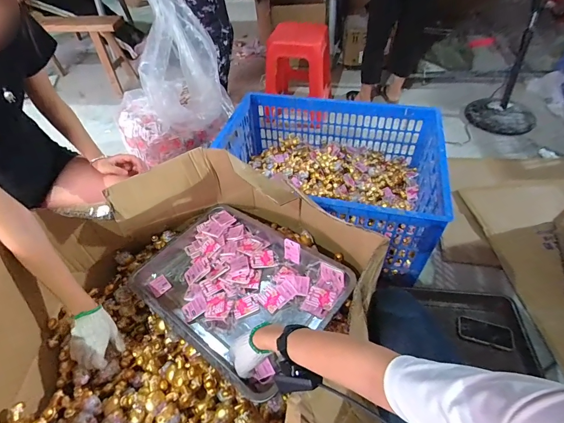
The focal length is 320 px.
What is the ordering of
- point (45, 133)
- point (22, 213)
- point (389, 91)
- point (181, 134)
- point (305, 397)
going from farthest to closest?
point (389, 91) → point (181, 134) → point (45, 133) → point (22, 213) → point (305, 397)

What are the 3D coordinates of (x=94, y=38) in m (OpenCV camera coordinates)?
(-1.164, -1.073, 2.010)

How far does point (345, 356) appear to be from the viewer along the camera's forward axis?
404 millimetres

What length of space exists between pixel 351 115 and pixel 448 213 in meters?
0.632

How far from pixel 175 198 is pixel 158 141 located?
635 millimetres

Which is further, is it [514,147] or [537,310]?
[514,147]

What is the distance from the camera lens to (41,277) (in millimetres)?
641

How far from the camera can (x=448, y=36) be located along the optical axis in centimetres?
237.5

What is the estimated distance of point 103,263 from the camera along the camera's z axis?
34.24 inches

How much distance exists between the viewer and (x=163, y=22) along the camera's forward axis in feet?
4.185

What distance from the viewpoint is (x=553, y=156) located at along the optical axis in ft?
4.731

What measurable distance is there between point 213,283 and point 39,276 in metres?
0.353

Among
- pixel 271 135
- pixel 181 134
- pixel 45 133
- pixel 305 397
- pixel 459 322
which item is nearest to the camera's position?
pixel 305 397

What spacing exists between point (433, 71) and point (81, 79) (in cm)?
239.7

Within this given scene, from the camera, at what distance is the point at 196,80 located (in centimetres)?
131.7

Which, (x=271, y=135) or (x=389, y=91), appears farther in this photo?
(x=389, y=91)

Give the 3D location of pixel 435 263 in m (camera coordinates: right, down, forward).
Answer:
(0.585, 0.198, 1.243)

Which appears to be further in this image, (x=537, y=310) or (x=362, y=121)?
(x=362, y=121)

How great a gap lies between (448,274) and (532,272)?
26.7 cm

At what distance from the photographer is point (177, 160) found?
0.786m

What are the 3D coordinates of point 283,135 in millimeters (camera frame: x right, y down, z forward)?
(7, -353, 1520)

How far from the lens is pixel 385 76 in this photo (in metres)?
2.065

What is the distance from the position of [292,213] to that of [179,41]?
90.0cm
